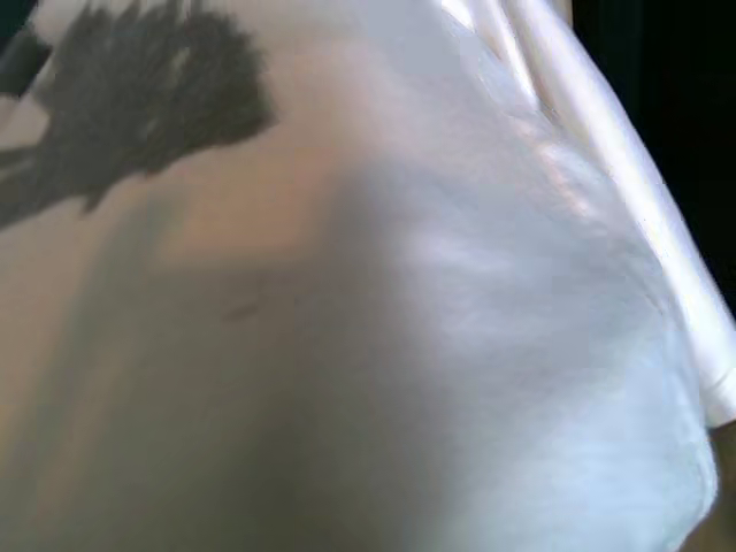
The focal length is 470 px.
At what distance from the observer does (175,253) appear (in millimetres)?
88

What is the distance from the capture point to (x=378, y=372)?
7.8cm

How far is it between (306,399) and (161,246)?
0.134ft

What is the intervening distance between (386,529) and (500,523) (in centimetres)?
2.4

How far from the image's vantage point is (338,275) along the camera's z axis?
0.264 ft

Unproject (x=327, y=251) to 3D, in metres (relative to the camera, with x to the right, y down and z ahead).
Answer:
(-0.007, -0.003, 0.082)

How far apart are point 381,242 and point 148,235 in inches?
1.83

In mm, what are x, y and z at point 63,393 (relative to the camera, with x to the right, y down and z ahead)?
(-60, 25, 91)

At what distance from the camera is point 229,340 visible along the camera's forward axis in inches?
3.18

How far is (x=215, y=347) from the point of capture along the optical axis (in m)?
0.081

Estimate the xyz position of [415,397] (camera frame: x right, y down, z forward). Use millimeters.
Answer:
(10, 26, 93)

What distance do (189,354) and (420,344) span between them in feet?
0.134

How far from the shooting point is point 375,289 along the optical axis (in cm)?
7.9

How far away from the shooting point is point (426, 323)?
0.083m

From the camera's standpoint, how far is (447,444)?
3.90 inches

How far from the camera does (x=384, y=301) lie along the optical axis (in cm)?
7.9

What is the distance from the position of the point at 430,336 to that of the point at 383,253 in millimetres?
18

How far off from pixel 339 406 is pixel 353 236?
3.1cm
